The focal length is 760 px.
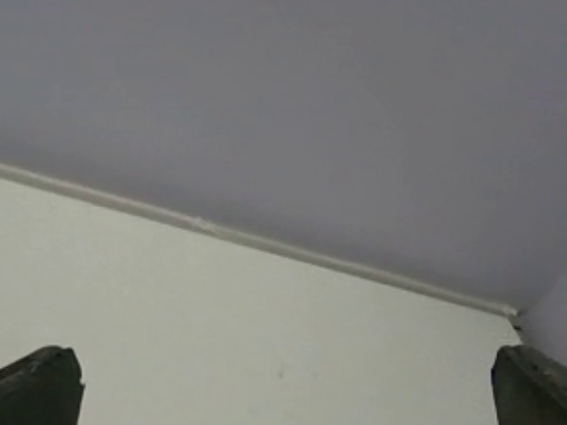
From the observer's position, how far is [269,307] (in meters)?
0.809

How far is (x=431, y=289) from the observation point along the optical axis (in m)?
1.057

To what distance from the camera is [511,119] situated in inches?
35.69

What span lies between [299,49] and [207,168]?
0.169 metres

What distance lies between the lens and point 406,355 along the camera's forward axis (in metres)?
0.875

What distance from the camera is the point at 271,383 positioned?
2.352 ft

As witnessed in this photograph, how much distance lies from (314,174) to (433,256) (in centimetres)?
24.6

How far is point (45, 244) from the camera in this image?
70.5cm

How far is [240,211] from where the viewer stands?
0.909 metres

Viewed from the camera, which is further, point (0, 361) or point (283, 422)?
point (283, 422)

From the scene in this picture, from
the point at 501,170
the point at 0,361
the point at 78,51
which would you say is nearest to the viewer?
the point at 0,361

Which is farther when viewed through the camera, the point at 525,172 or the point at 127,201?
the point at 525,172

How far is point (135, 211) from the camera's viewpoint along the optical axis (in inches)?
33.00

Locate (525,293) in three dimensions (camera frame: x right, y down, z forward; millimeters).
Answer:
(369, 123, 1142)

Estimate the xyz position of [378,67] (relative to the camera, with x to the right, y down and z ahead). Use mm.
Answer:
(102, -152, 818)

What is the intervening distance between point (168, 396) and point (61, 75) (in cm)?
32.5

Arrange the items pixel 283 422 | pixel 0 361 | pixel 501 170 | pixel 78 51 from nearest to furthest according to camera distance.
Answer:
pixel 0 361 < pixel 283 422 < pixel 78 51 < pixel 501 170

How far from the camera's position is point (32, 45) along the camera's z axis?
0.719 metres

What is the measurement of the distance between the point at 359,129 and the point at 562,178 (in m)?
0.310

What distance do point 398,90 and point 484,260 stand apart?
0.340 metres

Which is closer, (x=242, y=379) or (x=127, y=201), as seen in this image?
(x=242, y=379)

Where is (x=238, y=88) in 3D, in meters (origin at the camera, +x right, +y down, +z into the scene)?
(-0.045, -0.126, 0.799)

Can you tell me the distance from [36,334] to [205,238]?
0.254m
